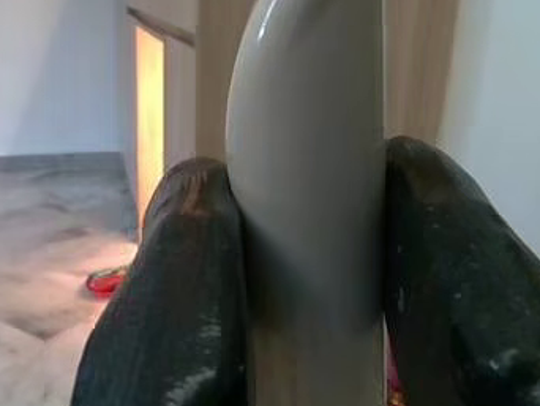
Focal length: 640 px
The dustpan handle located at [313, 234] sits 8 cm from the camera.
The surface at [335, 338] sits 9 cm from the camera.
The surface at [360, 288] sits 9 cm from the camera.
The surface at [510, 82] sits 89 cm from the camera.
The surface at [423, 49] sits 99 cm from the camera.
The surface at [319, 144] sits 8 cm from the camera.
